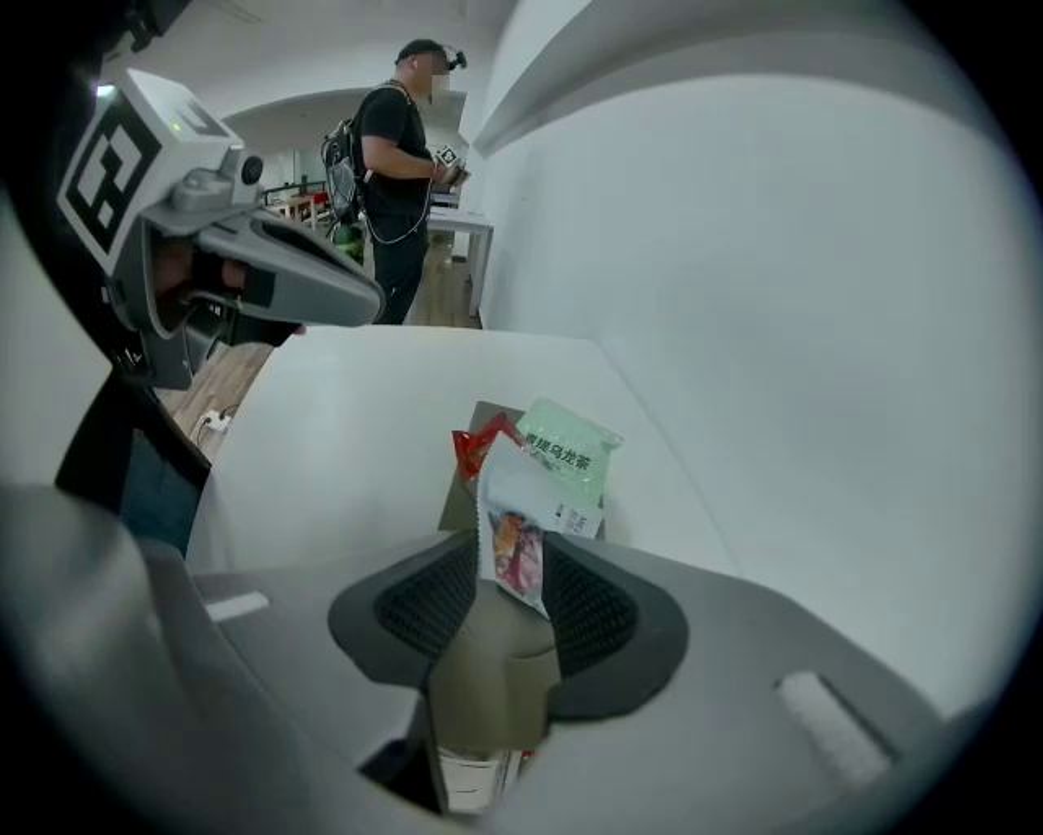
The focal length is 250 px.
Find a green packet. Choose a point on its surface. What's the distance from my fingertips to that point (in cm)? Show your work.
Where the fingertips would meet: pixel (502, 528), depth ≈ 10.7 cm
Green packet: pixel (567, 454), depth ≈ 19.9 cm
Forward = object depth - fingertip depth = 19.9 - 10.7 = 9.2 cm
Right of the fingertips ≈ 4.8 cm
Down from the fingertips ≈ -1.8 cm
Total distance = √(forward² + right² + down²) = √(9.2² + 4.8² + (-1.8)²) = 10.5 cm
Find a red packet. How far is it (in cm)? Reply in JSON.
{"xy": [478, 444], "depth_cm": 18.3}
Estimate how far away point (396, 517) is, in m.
0.20
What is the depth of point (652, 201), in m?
0.33
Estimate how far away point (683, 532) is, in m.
0.26
